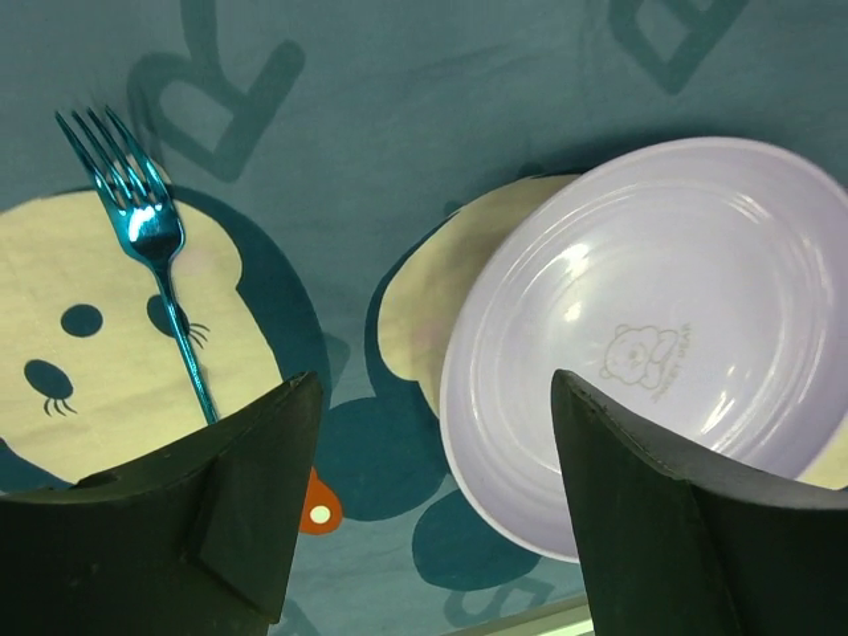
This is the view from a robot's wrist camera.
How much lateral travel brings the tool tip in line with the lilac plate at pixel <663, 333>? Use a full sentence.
The arm's lateral step to align the jaws with the lilac plate at pixel <663, 333> is 4.2 inches right.
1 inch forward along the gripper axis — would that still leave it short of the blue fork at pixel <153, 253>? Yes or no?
Yes.
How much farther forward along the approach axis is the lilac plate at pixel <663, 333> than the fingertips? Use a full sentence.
Looking down the gripper's axis, the fingertips are behind the lilac plate at pixel <663, 333> by 2.7 inches.
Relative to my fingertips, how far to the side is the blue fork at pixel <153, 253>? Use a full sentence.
Centering the tool tip on the blue fork at pixel <153, 253> calls for a sideways translation of 4.2 inches left.
